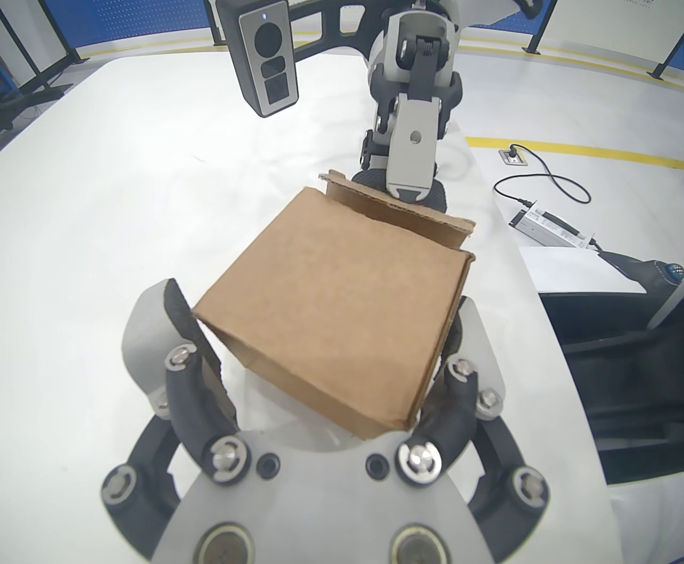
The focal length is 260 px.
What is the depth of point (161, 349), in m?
0.084
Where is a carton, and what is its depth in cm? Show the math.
Location: (342, 289)
Opposite edges: (233, 262), (445, 340)
Size in pixels = sqrt((445 - 233)^2 + (340 - 262)^2) = 226 px
Real size: about 8.9 cm
Distance from the camera = focal length * real size / size in pixels = 260 * 8.9 / 226 = 10.2 cm
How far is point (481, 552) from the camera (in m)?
0.043
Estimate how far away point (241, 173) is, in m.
0.257
